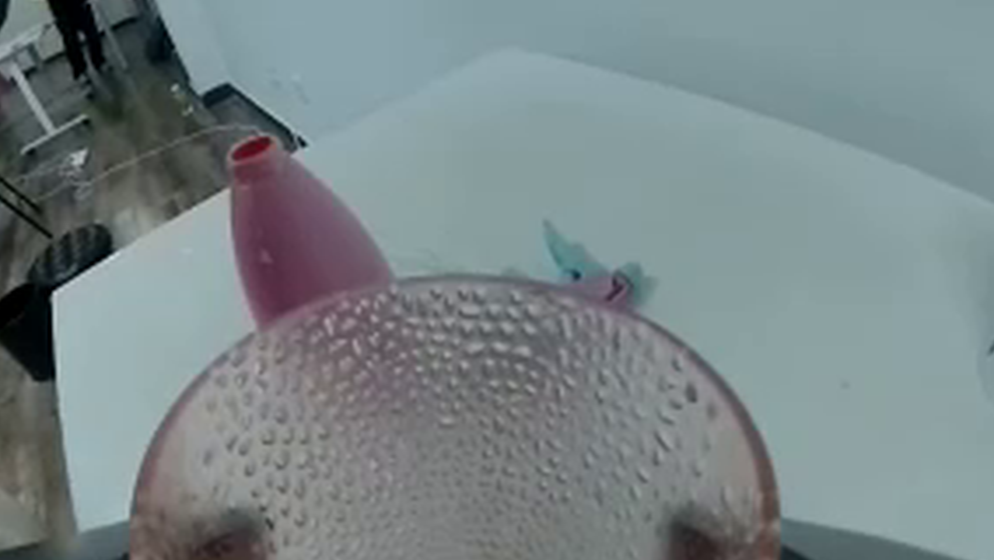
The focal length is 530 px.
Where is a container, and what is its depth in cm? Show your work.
Location: (288, 232)
Opposite edges: (234, 240), (342, 199)
Span in pixels = √((342 − 234)² + (240 − 199)²) = 116 px
Actual span ≈ 5.8 cm
Distance from the camera = focal length × actual span ÷ span in pixels = 530 × 5.8 ÷ 116 = 26.5 cm
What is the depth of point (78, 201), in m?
2.538
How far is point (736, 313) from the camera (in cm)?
29.6
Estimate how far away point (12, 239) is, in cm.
238.0
